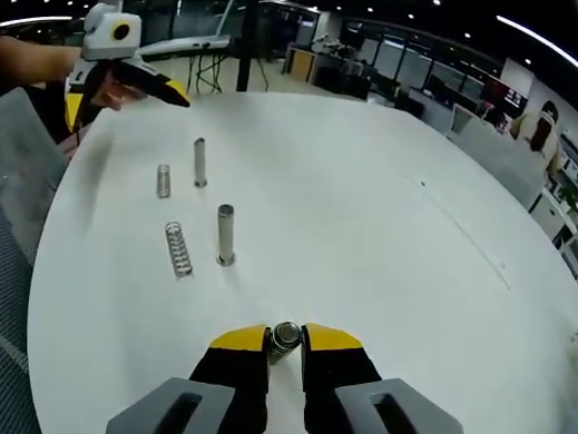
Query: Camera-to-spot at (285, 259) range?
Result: 21.0 cm
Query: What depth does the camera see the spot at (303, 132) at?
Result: 44.0 cm
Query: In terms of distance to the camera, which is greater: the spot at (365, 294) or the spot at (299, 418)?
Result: the spot at (365, 294)
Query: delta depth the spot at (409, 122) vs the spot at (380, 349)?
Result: 63.8 cm
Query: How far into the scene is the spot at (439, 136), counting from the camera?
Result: 81.5 cm
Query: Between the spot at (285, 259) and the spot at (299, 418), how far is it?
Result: 13.5 cm
